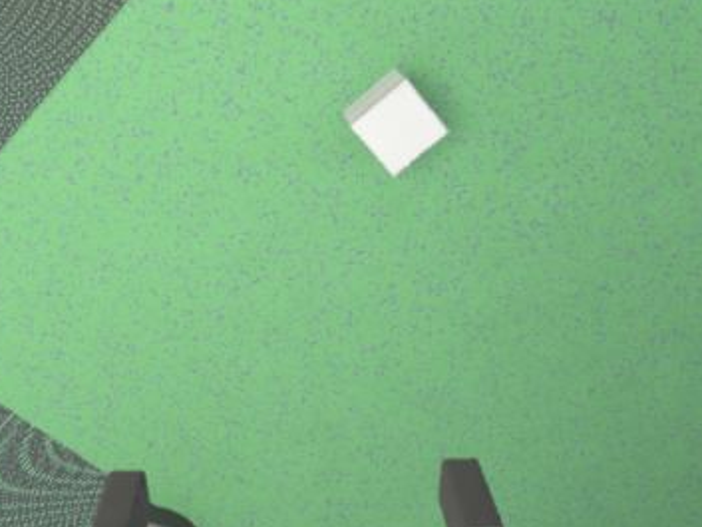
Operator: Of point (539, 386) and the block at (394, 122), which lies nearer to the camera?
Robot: The block at (394, 122)
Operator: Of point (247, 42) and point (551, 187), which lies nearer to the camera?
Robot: Point (247, 42)
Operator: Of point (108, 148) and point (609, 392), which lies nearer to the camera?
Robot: Point (108, 148)
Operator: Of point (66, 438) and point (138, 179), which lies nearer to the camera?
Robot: Point (138, 179)
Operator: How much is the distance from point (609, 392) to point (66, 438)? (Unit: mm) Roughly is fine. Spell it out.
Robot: Four hundred millimetres
